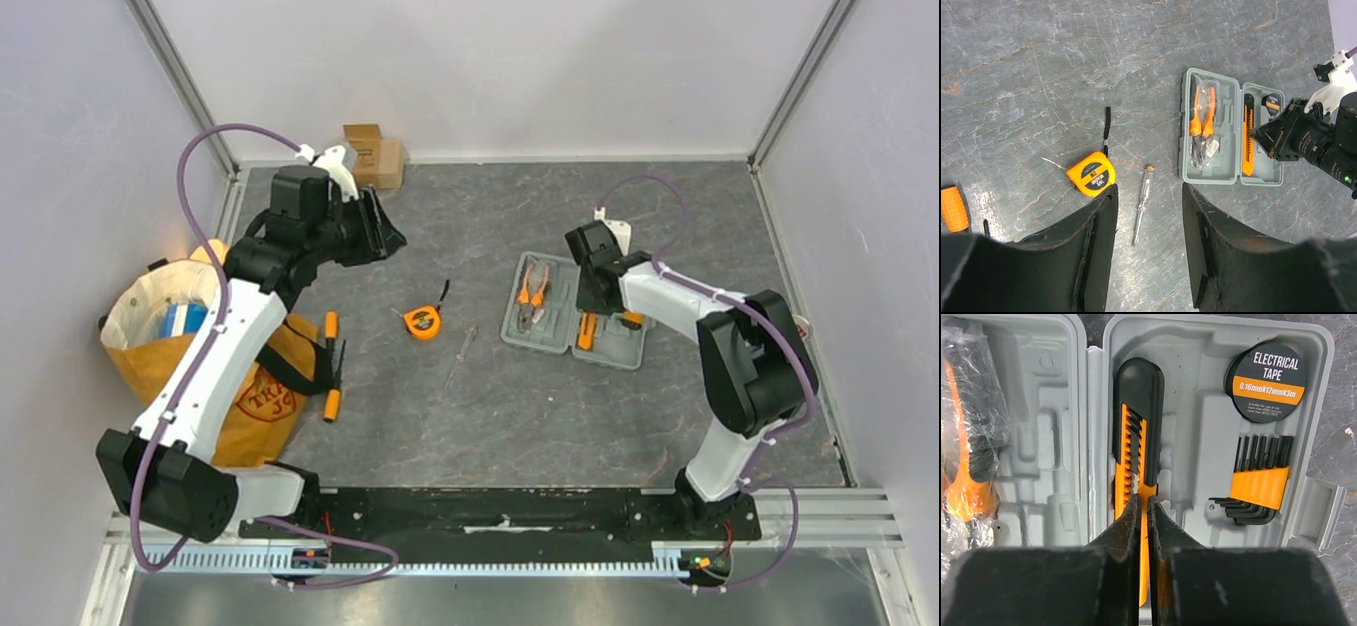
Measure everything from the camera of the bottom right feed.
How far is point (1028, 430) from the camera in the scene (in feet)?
0.502

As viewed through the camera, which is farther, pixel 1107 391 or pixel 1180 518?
pixel 1180 518

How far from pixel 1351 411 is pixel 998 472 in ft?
0.757

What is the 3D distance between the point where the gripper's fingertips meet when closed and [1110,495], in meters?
0.022

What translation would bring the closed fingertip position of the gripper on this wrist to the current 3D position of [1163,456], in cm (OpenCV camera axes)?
(1.2, -2.6, 0.9)

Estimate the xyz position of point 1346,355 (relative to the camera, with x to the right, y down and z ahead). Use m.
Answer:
(0.123, -0.072, 0.156)

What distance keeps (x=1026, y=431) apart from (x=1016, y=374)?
0.106 ft

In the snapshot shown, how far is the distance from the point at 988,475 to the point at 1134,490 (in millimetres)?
85

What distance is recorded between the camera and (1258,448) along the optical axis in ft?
0.522

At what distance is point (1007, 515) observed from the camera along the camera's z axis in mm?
158

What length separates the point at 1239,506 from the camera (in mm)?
169

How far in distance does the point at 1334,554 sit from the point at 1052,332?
0.253 m

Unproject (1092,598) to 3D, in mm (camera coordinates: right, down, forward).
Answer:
(-7, 16, 31)

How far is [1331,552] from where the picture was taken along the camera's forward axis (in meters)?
0.200

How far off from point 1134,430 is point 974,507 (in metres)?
0.105

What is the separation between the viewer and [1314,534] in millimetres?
152

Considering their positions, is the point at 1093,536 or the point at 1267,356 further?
the point at 1093,536

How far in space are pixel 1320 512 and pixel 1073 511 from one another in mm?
151

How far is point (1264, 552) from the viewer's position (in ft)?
0.113

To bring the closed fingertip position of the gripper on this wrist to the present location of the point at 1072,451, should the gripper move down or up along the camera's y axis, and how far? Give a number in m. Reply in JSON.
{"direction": "up", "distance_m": 0.029}

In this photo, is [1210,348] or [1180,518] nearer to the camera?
[1210,348]

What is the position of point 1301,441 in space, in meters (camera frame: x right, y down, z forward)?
(0.092, -0.018, 0.151)

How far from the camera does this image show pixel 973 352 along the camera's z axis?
125 mm

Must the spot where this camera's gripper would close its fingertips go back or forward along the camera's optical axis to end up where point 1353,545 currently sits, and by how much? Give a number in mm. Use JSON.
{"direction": "forward", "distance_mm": 49}

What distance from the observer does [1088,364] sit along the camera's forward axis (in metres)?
0.130
